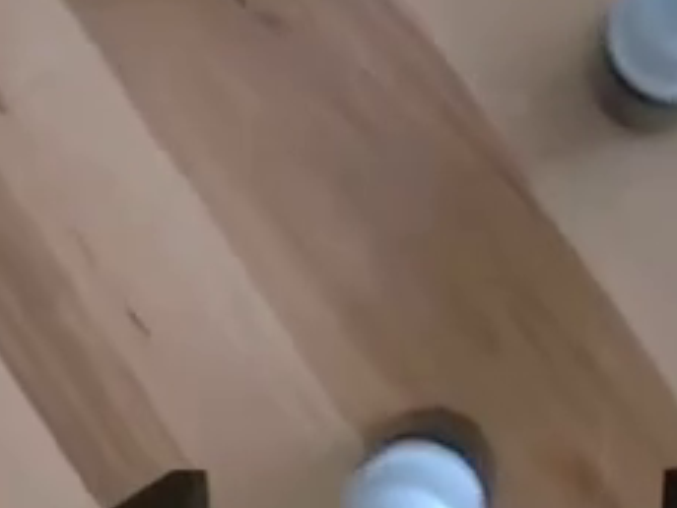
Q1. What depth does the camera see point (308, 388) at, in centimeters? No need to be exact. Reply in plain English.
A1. Measured from the camera, point (308, 388) is 15 cm away.

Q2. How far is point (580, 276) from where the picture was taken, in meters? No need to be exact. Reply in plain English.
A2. Point (580, 276) lies at roughly 0.14 m from the camera.

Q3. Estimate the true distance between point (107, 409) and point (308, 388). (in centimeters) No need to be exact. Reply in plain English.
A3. Straight-line distance, point (107, 409) to point (308, 388): 3 cm.

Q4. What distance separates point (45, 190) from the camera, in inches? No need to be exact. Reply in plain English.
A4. Along the camera's viewing axis, point (45, 190) is 6 in out.

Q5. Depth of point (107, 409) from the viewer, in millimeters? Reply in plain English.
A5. The camera sees point (107, 409) at a depth of 159 mm.

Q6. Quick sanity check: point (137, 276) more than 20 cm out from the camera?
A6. nope

